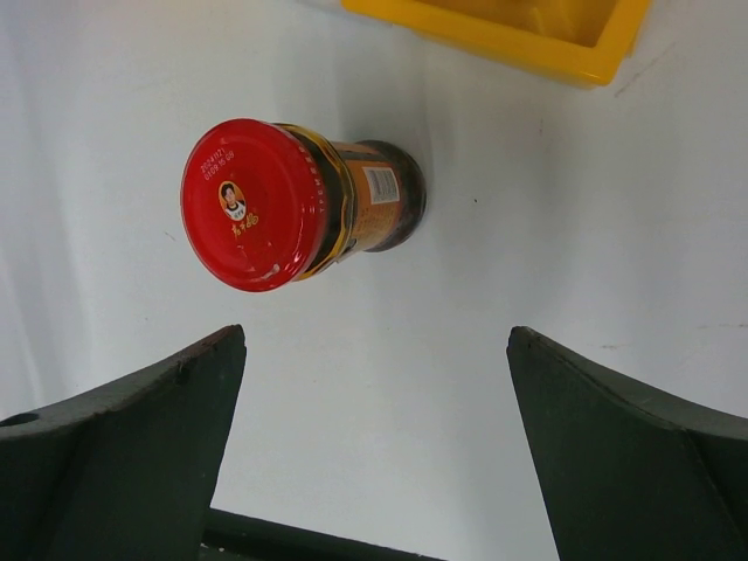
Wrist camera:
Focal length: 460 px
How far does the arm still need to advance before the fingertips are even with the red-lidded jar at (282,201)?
Approximately 4.5 cm.
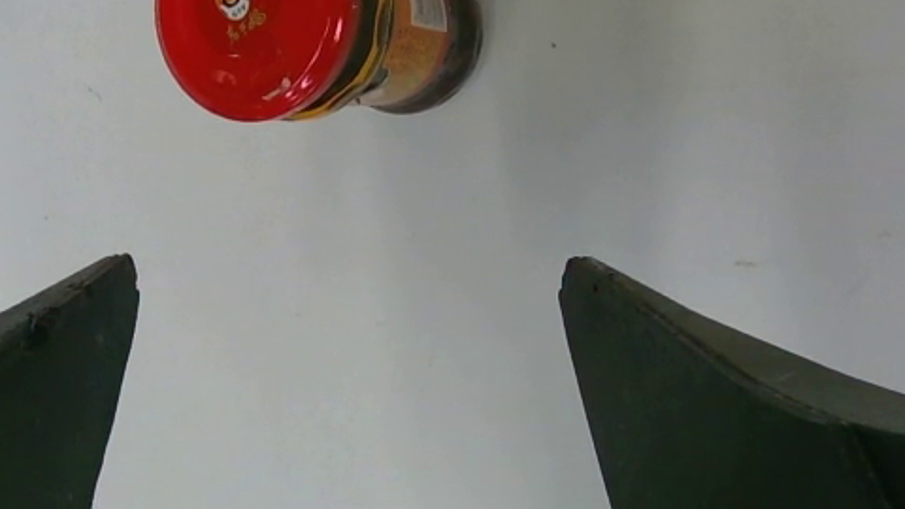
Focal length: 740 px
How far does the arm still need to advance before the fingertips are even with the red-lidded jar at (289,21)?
Approximately 7.9 cm.
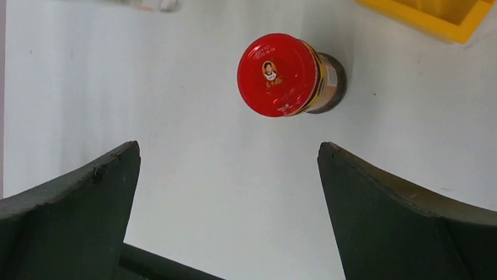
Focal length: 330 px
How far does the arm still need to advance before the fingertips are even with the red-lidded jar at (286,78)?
Approximately 9.5 cm.
